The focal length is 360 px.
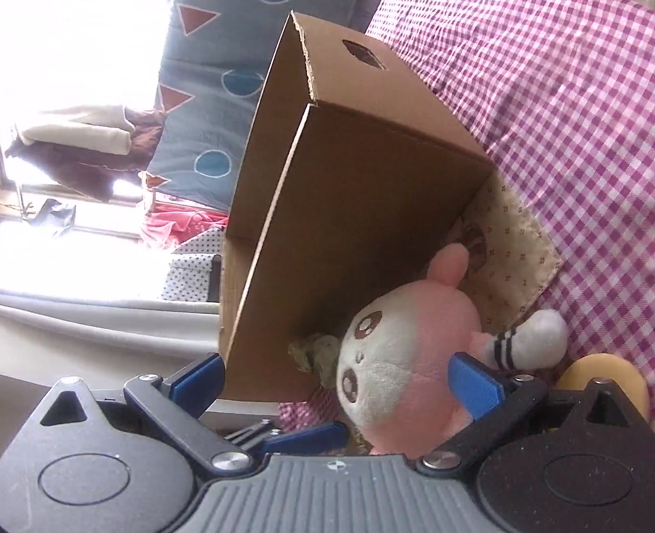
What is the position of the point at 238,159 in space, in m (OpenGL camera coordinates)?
(-0.505, 0.608, -1.953)

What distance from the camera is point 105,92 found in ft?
5.41

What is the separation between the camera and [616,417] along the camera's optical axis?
0.06 metres

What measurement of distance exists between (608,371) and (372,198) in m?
0.15

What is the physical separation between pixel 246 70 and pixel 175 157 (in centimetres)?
67.2

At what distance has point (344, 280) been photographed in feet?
0.84

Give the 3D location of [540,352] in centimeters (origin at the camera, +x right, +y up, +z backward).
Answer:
(9.0, -3.6, -13.0)

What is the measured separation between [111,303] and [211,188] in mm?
1036

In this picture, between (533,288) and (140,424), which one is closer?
(140,424)

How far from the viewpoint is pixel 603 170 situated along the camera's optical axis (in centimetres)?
12.7

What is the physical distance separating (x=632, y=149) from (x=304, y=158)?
0.16 m

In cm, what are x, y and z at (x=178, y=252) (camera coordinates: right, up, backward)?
(-74.6, 7.2, -170.4)

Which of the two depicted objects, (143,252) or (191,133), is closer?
(191,133)

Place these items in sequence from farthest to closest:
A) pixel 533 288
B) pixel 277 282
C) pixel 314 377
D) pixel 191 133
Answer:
pixel 191 133 → pixel 314 377 → pixel 277 282 → pixel 533 288

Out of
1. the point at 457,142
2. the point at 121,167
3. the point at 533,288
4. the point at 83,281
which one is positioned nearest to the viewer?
the point at 533,288

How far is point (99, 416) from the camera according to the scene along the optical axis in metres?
0.06

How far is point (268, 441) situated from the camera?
205 mm

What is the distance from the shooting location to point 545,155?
0.16 metres

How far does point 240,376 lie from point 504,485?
34.4 cm

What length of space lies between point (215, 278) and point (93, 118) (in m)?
0.93

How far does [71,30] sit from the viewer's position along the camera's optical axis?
1311 millimetres

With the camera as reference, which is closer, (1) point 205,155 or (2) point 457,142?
(2) point 457,142

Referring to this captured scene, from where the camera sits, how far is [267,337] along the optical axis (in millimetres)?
303
